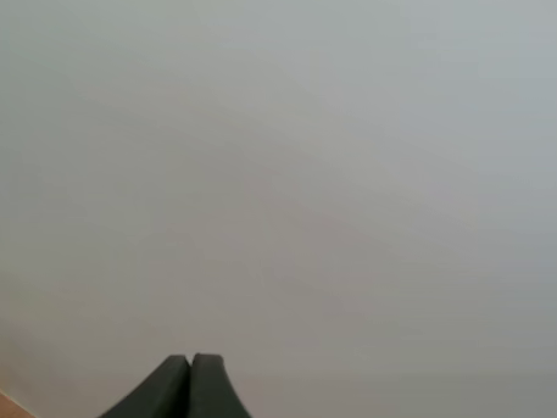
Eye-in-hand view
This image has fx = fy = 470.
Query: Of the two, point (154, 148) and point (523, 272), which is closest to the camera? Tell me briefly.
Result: Point (154, 148) and point (523, 272) differ in depth, and the closer of them is point (523, 272).
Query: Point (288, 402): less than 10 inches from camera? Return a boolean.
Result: false
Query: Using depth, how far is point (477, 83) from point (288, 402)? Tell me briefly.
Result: Point (288, 402) lies at a distance from point (477, 83) of about 14.6 inches.
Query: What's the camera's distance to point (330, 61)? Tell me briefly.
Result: Point (330, 61) has a depth from the camera of 16.6 inches.
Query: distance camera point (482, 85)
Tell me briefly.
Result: Point (482, 85) lies at roughly 15.6 inches from the camera.
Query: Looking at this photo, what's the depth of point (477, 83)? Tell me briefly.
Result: Point (477, 83) sits 15.6 inches from the camera.
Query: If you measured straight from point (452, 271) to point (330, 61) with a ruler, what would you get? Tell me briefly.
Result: The Euclidean distance from point (452, 271) to point (330, 61) measures 8.5 inches.
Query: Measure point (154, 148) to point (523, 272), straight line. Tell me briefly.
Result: The actual distance between point (154, 148) and point (523, 272) is close to 14.5 inches.
